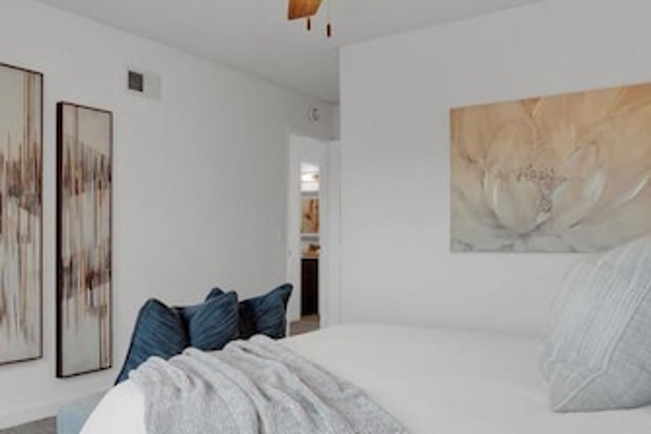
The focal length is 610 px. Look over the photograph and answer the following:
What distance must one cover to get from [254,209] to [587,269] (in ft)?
12.6

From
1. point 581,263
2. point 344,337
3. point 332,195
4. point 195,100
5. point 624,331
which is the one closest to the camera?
point 624,331

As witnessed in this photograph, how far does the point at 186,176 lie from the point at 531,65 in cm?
253

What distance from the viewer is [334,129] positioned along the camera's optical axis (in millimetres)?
6947

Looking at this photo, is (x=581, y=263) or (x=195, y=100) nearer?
(x=581, y=263)

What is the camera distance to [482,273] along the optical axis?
13.8 feet

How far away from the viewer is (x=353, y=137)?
4671 mm

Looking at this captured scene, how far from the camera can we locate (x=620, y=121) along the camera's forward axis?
12.7ft

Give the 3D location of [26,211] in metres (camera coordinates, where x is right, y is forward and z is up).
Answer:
(-1.80, 3.41, 0.04)

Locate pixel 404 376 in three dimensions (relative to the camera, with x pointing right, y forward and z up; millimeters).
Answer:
(238, 1978, -510)

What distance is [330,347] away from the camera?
8.00ft

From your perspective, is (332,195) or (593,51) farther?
(332,195)

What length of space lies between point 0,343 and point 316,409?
102 inches

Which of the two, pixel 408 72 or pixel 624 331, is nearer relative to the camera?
pixel 624 331

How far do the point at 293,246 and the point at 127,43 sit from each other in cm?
276

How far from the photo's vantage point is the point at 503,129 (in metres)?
4.16

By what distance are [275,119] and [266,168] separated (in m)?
0.51

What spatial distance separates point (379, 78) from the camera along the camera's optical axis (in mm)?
4620

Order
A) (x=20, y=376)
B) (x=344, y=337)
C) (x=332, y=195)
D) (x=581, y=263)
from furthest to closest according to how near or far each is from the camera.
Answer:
(x=332, y=195)
(x=20, y=376)
(x=344, y=337)
(x=581, y=263)

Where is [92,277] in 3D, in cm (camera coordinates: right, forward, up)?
(-157, 387, -41)

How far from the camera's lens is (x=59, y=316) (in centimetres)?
363

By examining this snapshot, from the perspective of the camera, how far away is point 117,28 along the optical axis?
4112 mm

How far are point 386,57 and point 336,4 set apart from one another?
789 millimetres
